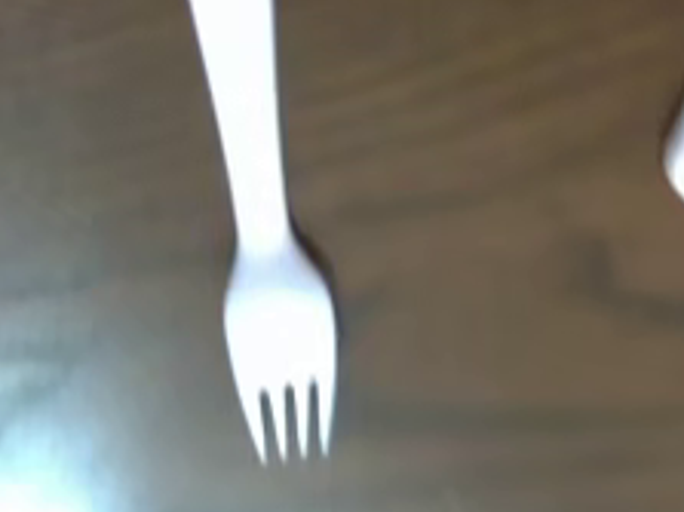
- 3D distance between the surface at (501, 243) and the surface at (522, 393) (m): 0.040
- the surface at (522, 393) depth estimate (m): 0.257
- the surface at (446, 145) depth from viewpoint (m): 0.239
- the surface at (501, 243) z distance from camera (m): 0.247
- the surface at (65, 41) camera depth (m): 0.218
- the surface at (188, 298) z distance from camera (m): 0.235
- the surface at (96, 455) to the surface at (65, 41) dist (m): 0.098
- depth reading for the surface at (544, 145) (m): 0.243
